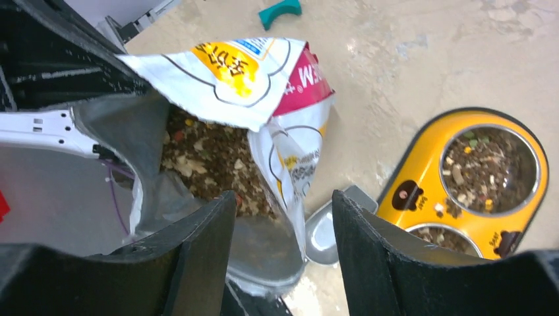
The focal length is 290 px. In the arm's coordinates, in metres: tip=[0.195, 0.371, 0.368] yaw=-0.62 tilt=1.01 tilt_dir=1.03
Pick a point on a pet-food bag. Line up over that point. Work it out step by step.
Pet-food bag: at (247, 83)
Spot straight below the gripper: (310, 216)
Gap right in the picture ≈ -0.037 m
Gap up in the picture ≈ 0.105 m
Picture right, in the arm's axes = (cos(yaw), sin(yaw)) = (cos(-0.62), sin(-0.62)) = (0.814, -0.581)
Picture up, in the arm's axes = (-sin(yaw), cos(yaw)) = (0.581, 0.814)
Move = gap right × picture right + gap up × picture up = -0.037 × (0.814, -0.581) + 0.105 × (0.581, 0.814) = (0.031, 0.107) m
Goal = tip + move = (0.195, 0.371) + (0.031, 0.107) = (0.226, 0.478) m
Length of the move = √(0.031² + 0.107²) = 0.111 m
Lined up before the move (within 0.02 m)? 0.111 ≥ 0.02, so no
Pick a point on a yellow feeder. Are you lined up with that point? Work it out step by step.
Yellow feeder: at (420, 204)
Spot straight below the gripper: (310, 216)
Gap right in the picture ≈ 0.167 m
Gap up in the picture ≈ 0.017 m
Picture right, in the arm's axes = (cos(yaw), sin(yaw)) = (cos(-0.62), sin(-0.62)) = (0.814, -0.581)
Picture up, in the arm's axes = (-sin(yaw), cos(yaw)) = (0.581, 0.814)
Move = gap right × picture right + gap up × picture up = 0.167 × (0.814, -0.581) + 0.017 × (0.581, 0.814) = (0.146, -0.083) m
Goal = tip + move = (0.195, 0.371) + (0.146, -0.083) = (0.341, 0.288) m
Length of the move = √(0.146² + (-0.083)²) = 0.168 m
Lined up (within 0.02 m)? 0.168 ≥ 0.02, so no
